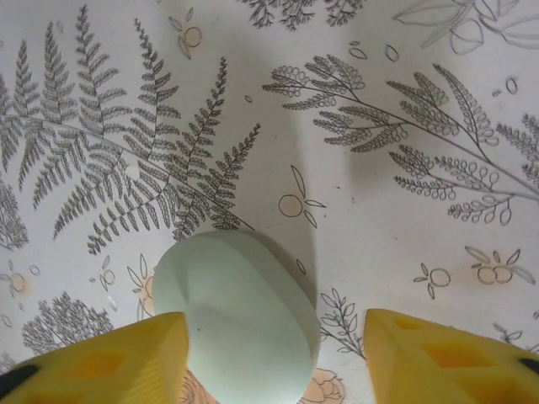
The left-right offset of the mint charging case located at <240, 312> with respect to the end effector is 10 mm to the left.
